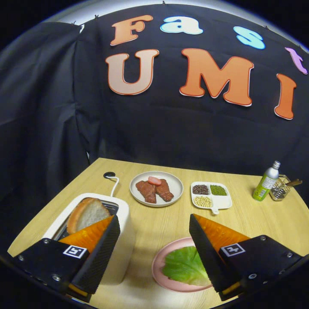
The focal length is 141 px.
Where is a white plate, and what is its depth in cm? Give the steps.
Pixel: (135, 190)
Edge pixels: (130, 189), (183, 189)
Span in the image = 183 - 130 = 53 px
True span ≈ 20.3 cm
Distance from the camera = focal length * true span / span in the image = 141 * 20.3 / 53 = 54.0 cm
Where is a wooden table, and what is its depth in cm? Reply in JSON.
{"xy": [262, 223], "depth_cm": 34.3}
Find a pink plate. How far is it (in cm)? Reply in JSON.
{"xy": [157, 261], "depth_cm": 24.8}
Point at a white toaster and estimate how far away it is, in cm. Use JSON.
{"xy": [124, 253], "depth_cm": 21.6}
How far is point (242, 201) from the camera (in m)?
0.467
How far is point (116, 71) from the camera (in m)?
0.630
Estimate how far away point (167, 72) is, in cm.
56.8
